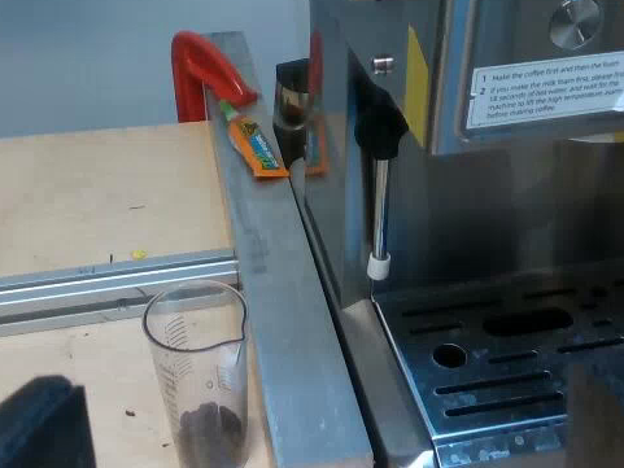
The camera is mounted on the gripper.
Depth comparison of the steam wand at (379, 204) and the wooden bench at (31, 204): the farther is the wooden bench.
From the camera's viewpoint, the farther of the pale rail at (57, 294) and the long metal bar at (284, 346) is the pale rail.
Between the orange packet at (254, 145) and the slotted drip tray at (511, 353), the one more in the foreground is the slotted drip tray.
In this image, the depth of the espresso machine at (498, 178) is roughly 0.455 metres.
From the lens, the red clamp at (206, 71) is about 0.712 metres away.
